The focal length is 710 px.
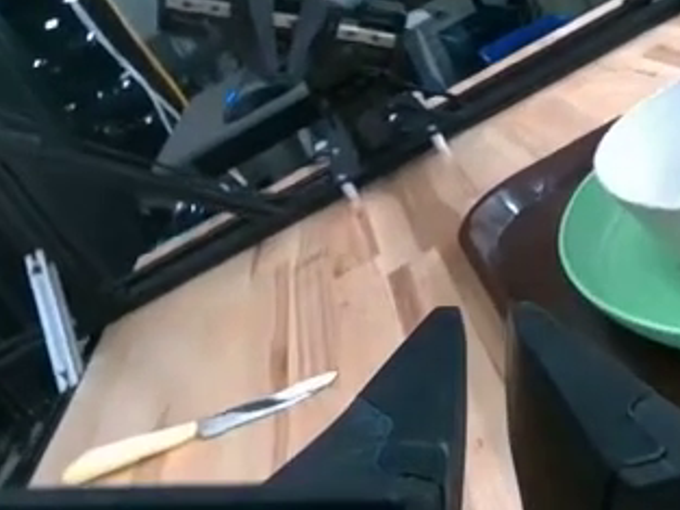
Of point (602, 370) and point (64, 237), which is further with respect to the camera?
point (64, 237)

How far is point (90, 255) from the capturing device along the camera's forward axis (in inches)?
32.78

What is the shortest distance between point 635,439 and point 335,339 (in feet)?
1.50

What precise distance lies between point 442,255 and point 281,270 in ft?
0.65

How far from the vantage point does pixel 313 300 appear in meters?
0.59

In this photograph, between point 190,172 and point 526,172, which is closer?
point 526,172

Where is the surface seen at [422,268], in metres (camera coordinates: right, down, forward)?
(0.065, 0.010, 0.539)

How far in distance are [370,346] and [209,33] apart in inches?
10.40

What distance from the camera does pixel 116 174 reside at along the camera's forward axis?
75.0 centimetres

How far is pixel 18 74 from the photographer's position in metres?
3.13

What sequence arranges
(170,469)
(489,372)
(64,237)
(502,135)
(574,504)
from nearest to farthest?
(574,504) < (489,372) < (170,469) < (502,135) < (64,237)

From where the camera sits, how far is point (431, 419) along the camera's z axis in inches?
2.68

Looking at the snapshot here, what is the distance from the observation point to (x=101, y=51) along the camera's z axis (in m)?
3.23

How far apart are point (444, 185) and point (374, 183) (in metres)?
0.12

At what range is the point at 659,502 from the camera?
51mm

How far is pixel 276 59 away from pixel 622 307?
290 mm

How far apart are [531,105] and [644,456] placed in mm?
701

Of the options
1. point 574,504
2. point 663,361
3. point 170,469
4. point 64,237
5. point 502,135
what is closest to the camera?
point 574,504

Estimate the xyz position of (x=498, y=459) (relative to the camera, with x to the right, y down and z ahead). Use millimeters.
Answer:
(77, 98, 336)

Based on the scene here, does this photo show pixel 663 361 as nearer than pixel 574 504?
No

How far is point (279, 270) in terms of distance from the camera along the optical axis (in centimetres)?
68.7

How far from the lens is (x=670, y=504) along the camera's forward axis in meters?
0.05

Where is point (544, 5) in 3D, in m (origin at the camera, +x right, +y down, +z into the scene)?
(1.069, -1.305, 3.521)
